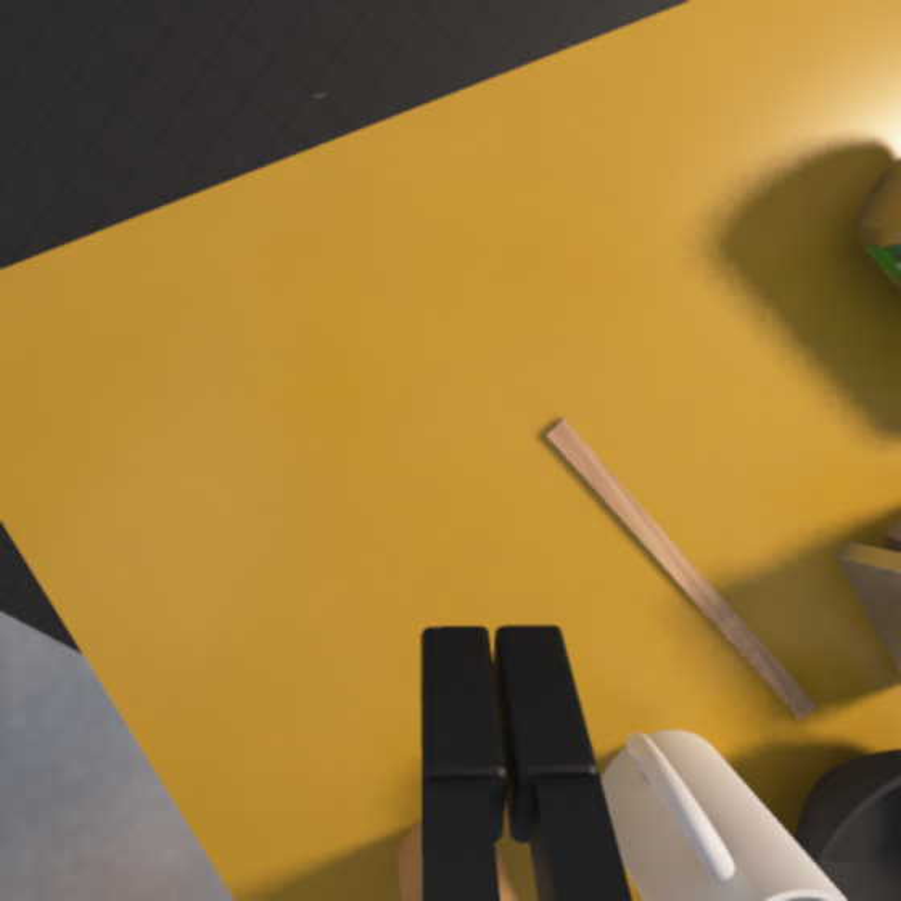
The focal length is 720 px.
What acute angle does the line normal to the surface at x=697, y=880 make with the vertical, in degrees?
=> 90°
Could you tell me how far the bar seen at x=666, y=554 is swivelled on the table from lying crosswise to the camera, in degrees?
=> 48°
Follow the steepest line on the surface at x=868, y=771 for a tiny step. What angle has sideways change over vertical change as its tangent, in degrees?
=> 29°
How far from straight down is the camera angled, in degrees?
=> 16°
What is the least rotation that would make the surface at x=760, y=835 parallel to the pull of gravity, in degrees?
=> 0°
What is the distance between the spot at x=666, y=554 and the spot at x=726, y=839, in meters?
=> 0.112 m
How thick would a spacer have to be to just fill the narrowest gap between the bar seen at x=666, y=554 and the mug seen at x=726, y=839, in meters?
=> 0.040 m
